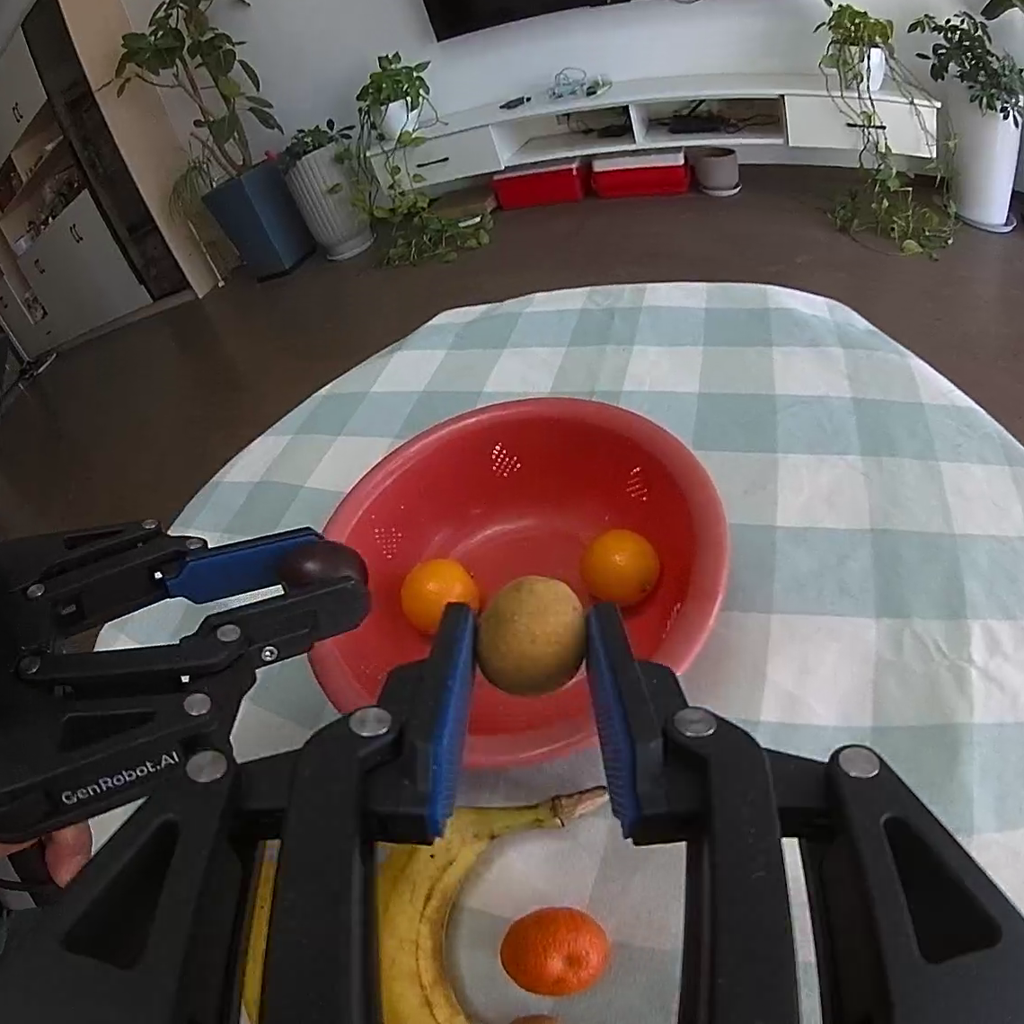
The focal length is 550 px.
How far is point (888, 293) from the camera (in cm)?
113.5
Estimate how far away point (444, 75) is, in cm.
172.0
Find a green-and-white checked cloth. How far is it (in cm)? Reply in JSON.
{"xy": [922, 600], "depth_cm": 21.7}
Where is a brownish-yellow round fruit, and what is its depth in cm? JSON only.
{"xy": [534, 624], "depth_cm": 11.1}
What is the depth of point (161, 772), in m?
0.09
